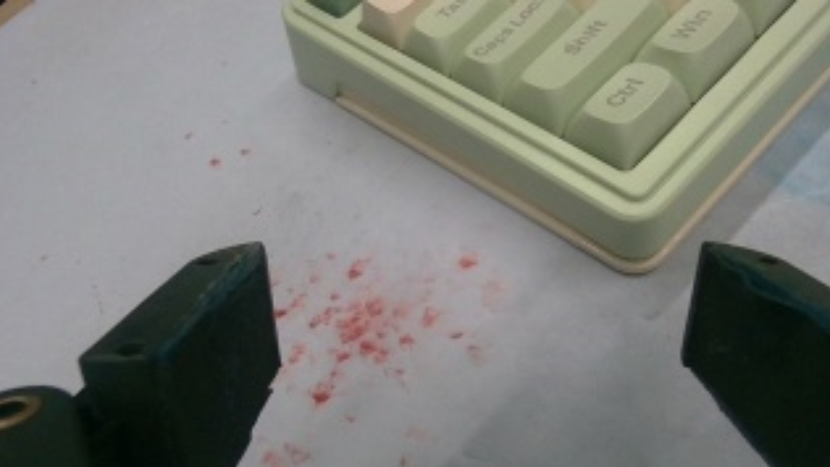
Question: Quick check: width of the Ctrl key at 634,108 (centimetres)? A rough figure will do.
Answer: approx. 2 centimetres

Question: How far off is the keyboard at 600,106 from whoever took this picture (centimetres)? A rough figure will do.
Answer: approx. 12 centimetres

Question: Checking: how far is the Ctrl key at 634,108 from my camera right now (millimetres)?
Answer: approx. 119 millimetres

